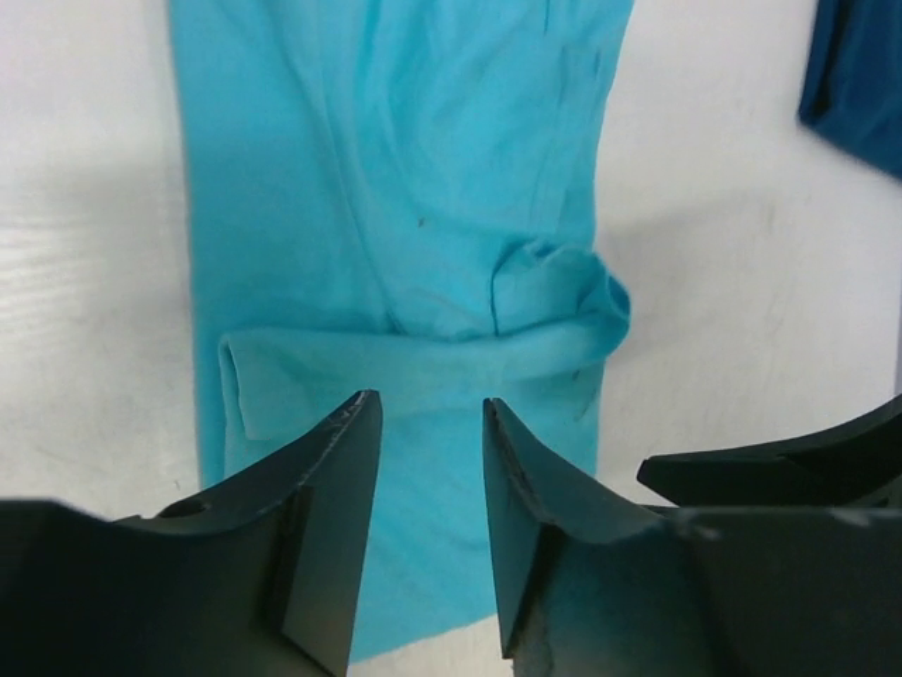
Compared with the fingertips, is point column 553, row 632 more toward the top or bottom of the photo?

Bottom

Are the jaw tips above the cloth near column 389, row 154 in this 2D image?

No

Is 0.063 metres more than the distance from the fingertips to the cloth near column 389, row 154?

No

